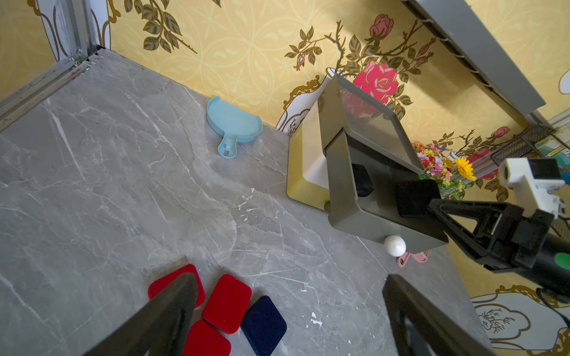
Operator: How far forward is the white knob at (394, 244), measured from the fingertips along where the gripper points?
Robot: 14.9 centimetres.
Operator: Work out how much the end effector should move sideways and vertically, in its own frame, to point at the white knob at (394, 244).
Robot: Right 15.5 centimetres; down 12.7 centimetres.
